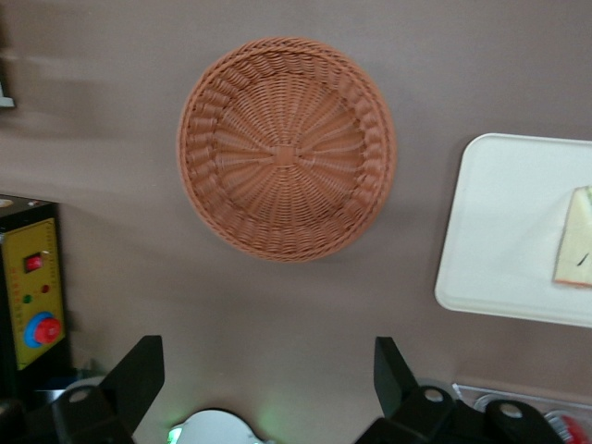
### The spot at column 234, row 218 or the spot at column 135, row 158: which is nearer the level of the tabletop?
Of the spot at column 234, row 218 and the spot at column 135, row 158, the spot at column 135, row 158 is lower.

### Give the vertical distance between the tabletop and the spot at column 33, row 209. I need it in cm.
Measured up from the tabletop, the spot at column 33, row 209 is at 5 centimeters.

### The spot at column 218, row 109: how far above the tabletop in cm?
Measured up from the tabletop, the spot at column 218, row 109 is at 2 centimeters.

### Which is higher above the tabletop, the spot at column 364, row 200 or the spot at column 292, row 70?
Of the spot at column 364, row 200 and the spot at column 292, row 70, the spot at column 364, row 200 is higher.

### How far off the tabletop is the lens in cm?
The lens's height over the tabletop is 53 centimeters.

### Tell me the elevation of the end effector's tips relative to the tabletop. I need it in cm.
The fingertips are 39 centimeters off the tabletop.

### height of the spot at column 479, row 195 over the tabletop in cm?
The spot at column 479, row 195 is 0 centimeters above the tabletop.

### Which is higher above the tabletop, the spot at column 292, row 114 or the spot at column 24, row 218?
Of the spot at column 292, row 114 and the spot at column 24, row 218, the spot at column 24, row 218 is higher.

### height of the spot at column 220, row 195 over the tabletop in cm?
Measured up from the tabletop, the spot at column 220, row 195 is at 2 centimeters.

